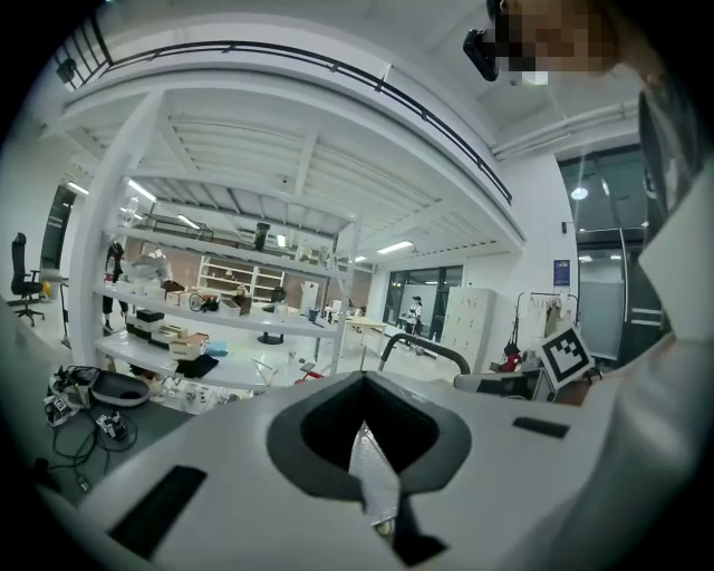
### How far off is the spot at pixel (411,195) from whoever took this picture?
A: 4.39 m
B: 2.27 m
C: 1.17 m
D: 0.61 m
B

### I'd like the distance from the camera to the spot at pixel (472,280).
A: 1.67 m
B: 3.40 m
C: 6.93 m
B

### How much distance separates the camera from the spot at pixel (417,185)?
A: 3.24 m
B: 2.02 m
B

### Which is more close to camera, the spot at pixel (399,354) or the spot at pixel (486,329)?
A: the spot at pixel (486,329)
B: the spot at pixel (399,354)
A

